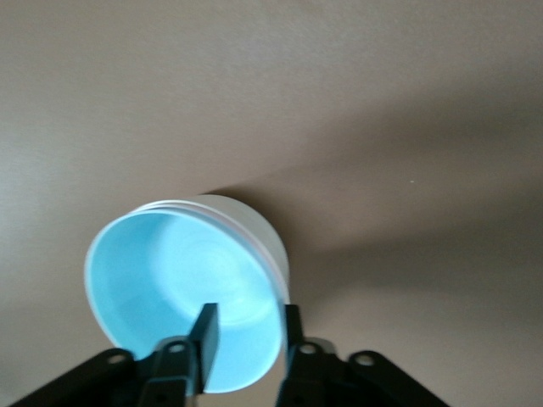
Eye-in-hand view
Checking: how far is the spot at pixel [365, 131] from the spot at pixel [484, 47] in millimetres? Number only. 66
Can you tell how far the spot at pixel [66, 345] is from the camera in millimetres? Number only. 327
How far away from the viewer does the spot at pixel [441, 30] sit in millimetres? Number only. 157
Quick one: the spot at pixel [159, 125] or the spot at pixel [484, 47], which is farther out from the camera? spot at pixel [159, 125]
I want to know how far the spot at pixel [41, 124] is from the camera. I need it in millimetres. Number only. 245
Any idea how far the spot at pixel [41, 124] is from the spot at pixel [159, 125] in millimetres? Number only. 103
